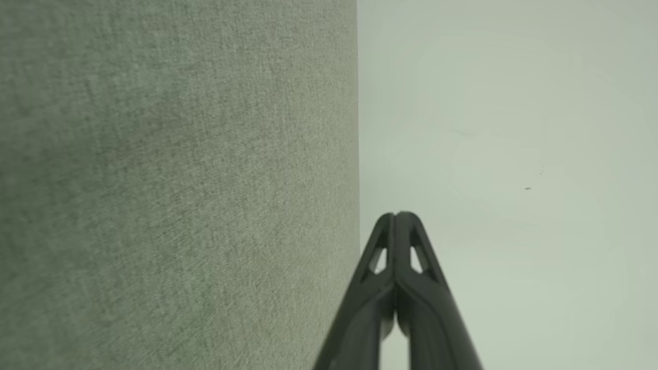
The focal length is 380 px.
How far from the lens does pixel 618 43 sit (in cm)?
33.4

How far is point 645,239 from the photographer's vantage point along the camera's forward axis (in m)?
0.37

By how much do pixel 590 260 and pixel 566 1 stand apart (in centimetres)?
28.8

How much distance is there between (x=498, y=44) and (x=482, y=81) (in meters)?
0.04

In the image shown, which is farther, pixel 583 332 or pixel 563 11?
pixel 583 332

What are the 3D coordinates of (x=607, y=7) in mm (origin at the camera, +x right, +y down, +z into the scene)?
(272, -176, 331)

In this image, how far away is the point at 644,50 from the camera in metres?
0.33

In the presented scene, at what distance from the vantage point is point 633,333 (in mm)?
402

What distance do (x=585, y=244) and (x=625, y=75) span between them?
0.624ft

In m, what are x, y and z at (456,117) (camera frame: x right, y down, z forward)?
(0.142, -0.076, 0.410)

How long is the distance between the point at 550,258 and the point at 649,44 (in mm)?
252

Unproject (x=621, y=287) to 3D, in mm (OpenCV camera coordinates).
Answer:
(343, 121, 396)

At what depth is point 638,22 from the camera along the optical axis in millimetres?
324

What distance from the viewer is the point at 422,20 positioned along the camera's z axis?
0.40 m

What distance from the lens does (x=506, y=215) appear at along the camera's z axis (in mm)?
424

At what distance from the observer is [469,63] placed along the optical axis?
39.2 centimetres

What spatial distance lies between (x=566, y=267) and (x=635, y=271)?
0.08 metres

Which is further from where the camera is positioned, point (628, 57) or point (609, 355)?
point (609, 355)

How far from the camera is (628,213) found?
372 millimetres

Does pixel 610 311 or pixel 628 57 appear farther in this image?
pixel 610 311
